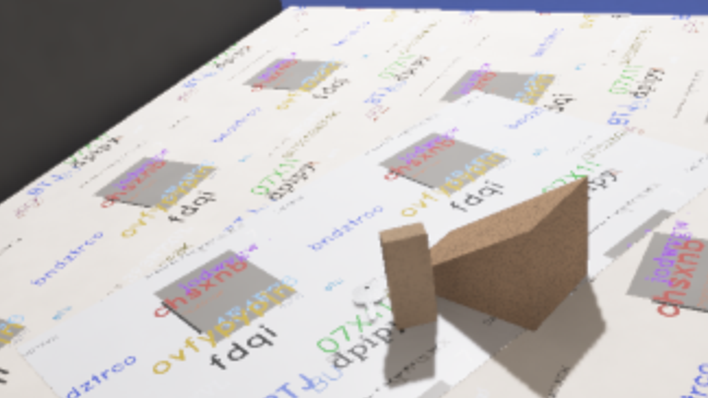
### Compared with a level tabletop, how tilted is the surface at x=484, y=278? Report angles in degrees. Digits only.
90

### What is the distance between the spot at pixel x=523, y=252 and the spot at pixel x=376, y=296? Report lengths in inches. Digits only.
6

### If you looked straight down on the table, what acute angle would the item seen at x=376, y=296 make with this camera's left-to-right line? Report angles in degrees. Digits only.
84

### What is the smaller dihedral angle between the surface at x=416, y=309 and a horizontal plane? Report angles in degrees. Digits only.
90

